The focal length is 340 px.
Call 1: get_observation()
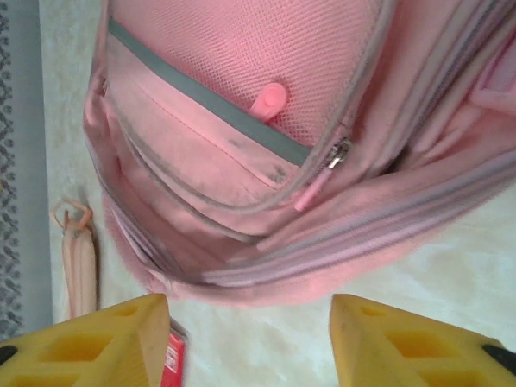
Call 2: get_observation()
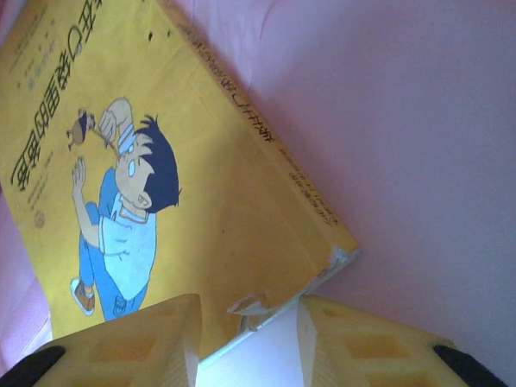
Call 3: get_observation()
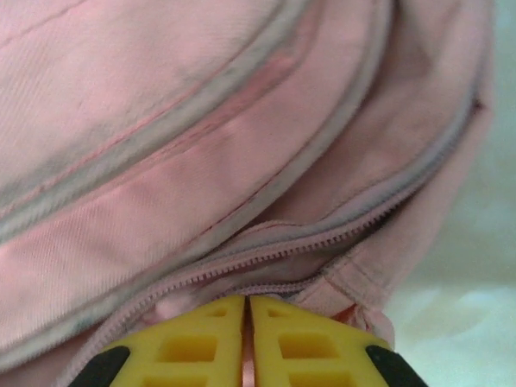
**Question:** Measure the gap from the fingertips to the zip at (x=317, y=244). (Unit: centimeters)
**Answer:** 2.7

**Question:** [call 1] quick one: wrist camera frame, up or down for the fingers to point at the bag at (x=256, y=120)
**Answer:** up

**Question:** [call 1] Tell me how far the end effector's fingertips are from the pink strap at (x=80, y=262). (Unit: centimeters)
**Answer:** 40.4

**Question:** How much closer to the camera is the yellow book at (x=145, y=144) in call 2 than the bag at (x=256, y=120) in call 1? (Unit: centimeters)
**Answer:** 2.7

